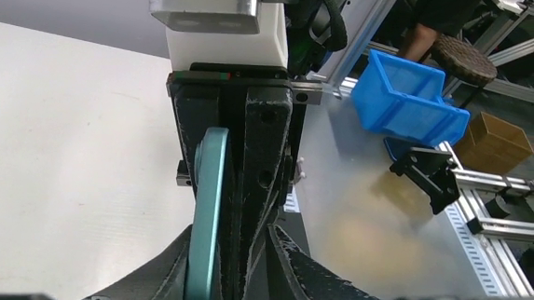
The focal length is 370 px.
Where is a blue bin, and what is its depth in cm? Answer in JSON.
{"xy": [396, 93], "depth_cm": 72.8}
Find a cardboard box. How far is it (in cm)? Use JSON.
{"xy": [493, 146], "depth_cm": 218.7}
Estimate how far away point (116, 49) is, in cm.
71.1
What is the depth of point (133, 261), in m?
0.473
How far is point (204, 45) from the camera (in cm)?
17.6
